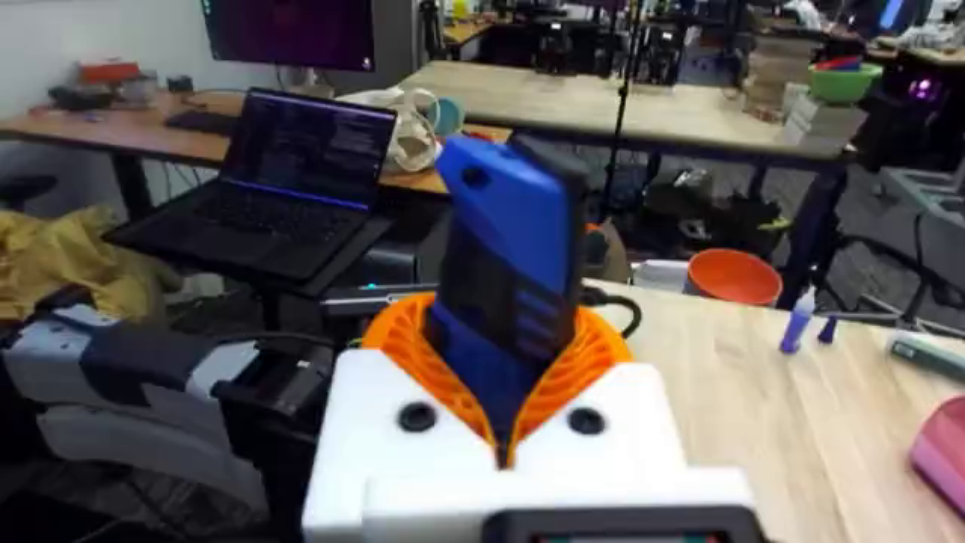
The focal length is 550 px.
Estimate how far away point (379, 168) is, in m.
0.960
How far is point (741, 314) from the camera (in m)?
0.816
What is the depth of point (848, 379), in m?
0.716
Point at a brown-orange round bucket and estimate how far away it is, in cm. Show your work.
Pixel: (729, 276)
Edges: (688, 267), (781, 284)
Span in pixels = √((781 - 688)² + (284 - 267)²) = 95 px
True span ≈ 15.1 cm
Depth = focal length · true span / span in pixels = 550 · 15.1 / 95 = 87.4 cm
